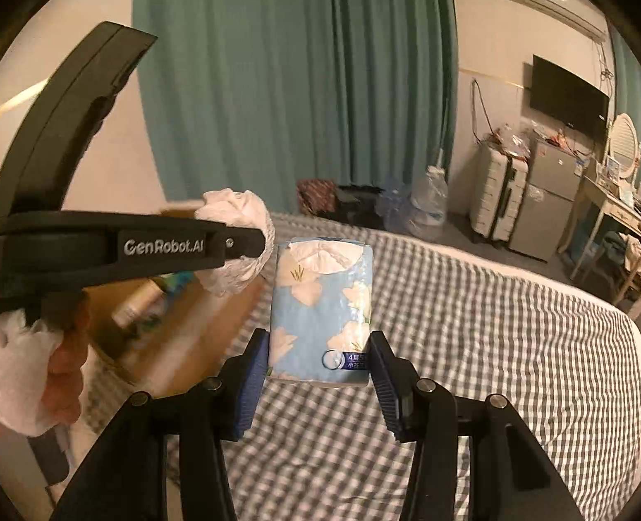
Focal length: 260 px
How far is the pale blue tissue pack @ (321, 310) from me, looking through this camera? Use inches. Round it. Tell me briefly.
Maybe 5 inches.
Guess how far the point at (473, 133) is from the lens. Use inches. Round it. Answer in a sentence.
It's 54 inches away.
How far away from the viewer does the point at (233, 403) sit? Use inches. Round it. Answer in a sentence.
It's 3 inches away.
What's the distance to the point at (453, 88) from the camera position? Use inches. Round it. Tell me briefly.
Roughly 49 inches.
